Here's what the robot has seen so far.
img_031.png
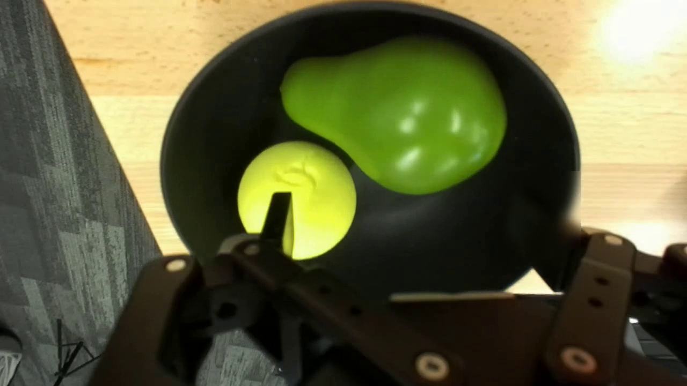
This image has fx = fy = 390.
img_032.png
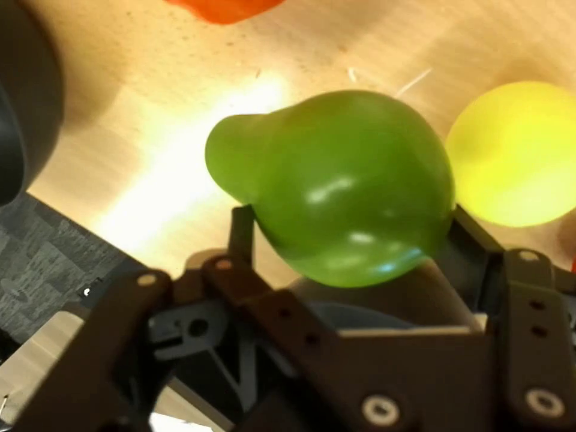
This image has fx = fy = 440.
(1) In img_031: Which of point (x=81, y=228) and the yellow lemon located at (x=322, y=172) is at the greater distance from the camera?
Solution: Point (x=81, y=228)
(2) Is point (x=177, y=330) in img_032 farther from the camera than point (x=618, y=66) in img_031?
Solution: No
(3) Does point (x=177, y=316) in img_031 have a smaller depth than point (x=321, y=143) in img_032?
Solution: Yes
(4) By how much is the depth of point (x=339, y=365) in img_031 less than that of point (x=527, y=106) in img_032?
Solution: 3.6 inches
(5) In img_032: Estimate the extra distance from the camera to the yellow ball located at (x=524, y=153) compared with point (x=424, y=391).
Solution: 3.4 inches
